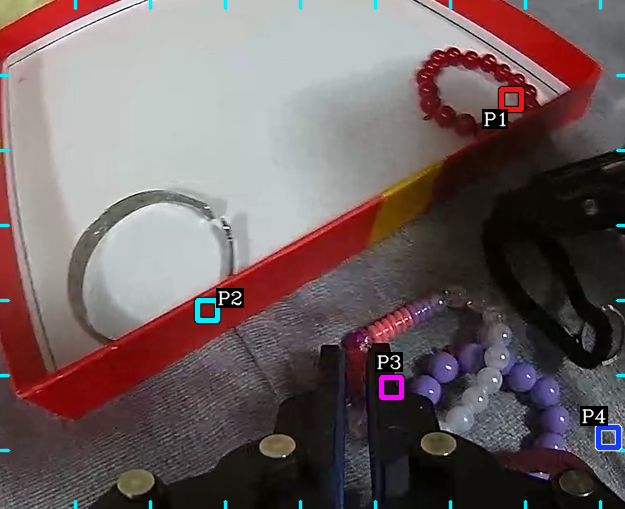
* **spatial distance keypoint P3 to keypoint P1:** 160 mm
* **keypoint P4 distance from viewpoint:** 115 mm
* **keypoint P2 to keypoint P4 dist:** 133 mm
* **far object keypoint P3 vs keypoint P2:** Keypoint P2
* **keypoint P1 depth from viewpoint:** 193 mm
